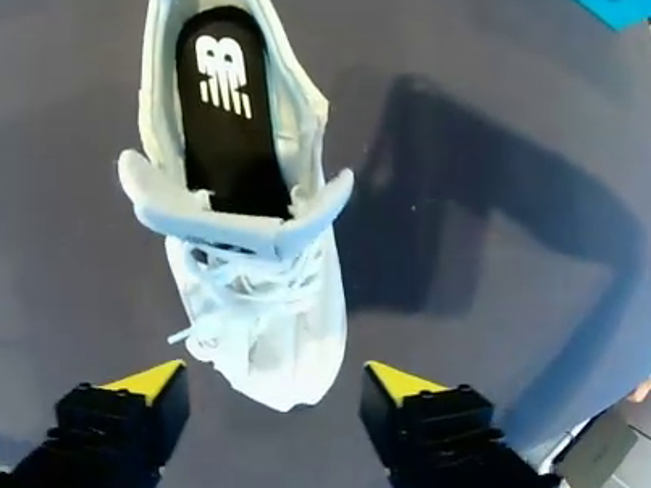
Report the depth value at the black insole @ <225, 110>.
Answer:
It's about 18.7 centimetres away.
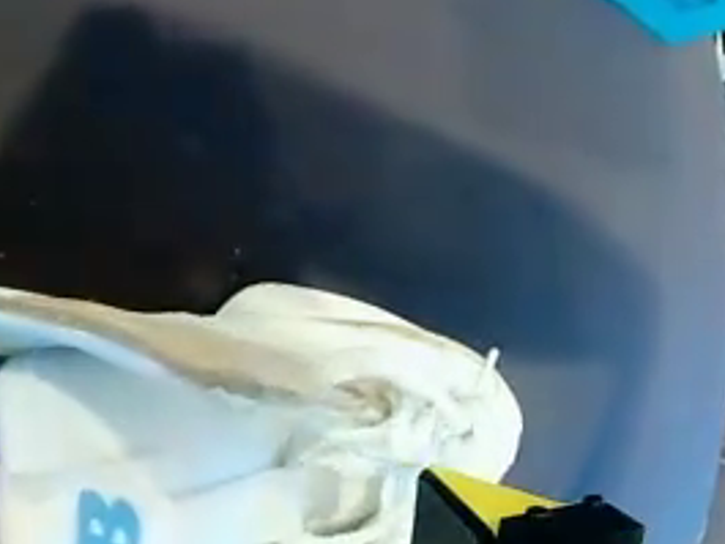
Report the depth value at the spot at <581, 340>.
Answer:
It's about 37.3 centimetres away.
